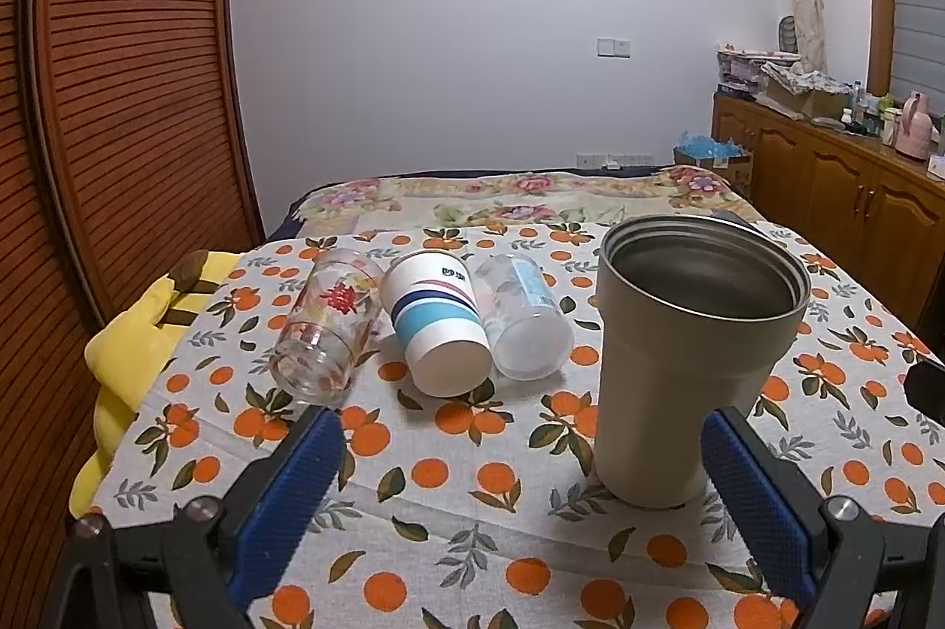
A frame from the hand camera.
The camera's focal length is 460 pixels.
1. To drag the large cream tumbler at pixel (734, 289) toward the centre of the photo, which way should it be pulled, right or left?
left
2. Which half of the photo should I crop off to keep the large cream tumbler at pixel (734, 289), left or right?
left
